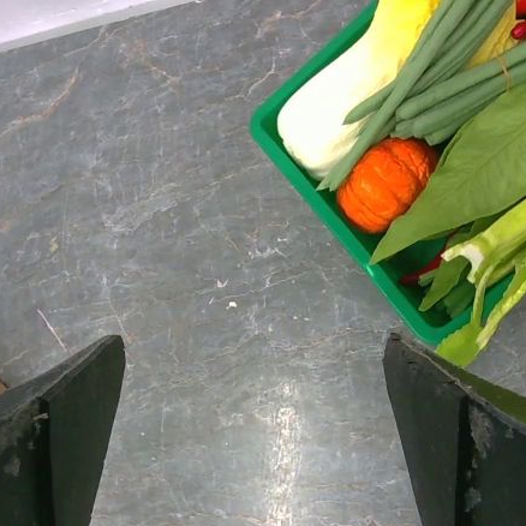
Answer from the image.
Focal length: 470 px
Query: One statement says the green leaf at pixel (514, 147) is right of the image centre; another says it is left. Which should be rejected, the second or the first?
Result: the second
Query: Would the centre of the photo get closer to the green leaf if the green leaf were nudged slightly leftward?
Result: yes
